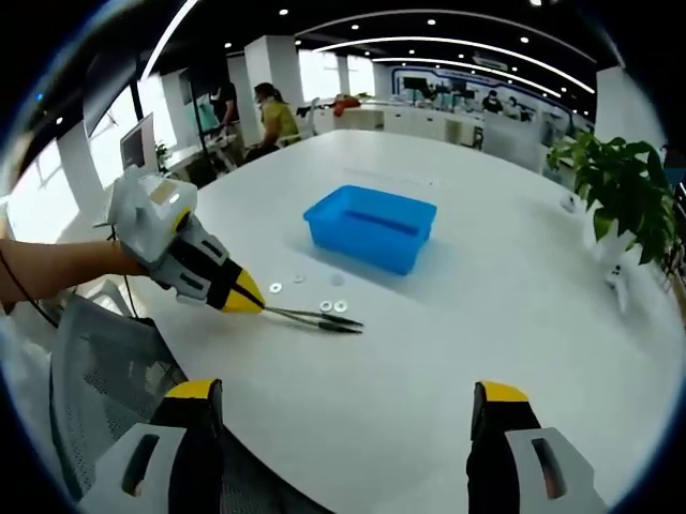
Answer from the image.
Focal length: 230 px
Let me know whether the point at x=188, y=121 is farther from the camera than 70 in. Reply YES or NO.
YES

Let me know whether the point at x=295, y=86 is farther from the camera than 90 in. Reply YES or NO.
YES

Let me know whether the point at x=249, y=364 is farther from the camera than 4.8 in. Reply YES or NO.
YES

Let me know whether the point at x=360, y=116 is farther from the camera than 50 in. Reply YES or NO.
YES

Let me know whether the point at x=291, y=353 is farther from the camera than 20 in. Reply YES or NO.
NO

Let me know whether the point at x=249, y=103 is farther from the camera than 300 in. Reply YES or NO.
NO

